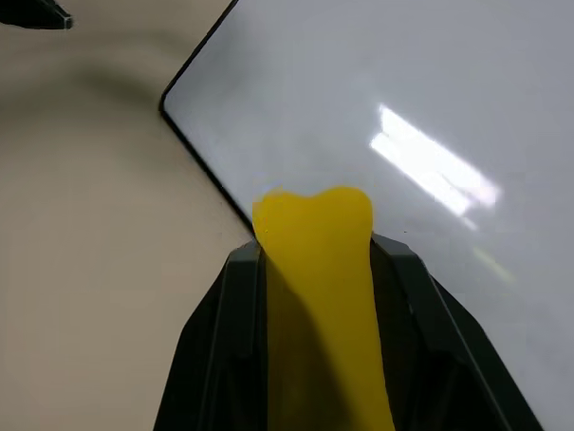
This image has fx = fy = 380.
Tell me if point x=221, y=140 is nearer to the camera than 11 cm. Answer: no
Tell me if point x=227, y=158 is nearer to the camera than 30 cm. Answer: yes
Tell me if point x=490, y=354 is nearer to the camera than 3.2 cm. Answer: no
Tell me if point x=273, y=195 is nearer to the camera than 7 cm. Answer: no
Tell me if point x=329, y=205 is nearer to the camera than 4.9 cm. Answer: no
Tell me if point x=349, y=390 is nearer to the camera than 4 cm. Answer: no
